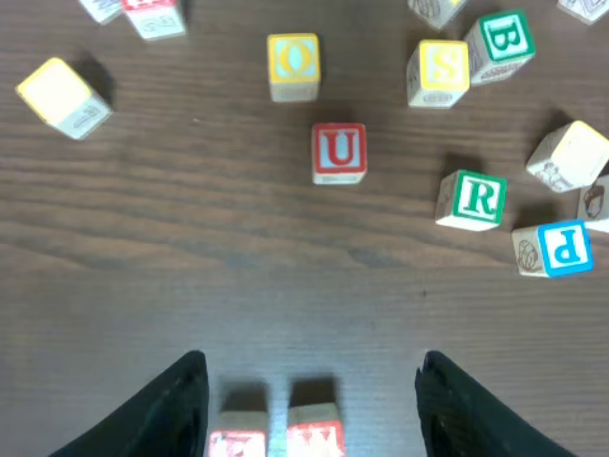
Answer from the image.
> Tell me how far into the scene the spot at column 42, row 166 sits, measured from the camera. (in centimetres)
26.4 centimeters
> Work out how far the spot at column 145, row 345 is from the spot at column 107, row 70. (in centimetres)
18.0 centimeters
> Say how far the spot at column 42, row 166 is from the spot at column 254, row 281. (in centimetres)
15.4 centimeters
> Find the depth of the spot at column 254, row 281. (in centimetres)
26.1 centimeters
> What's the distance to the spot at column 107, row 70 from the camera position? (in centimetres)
27.0 centimeters
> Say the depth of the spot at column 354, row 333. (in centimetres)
25.9 centimeters
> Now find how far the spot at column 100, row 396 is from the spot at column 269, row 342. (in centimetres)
10.8 centimeters
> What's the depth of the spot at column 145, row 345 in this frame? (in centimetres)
25.6 centimeters
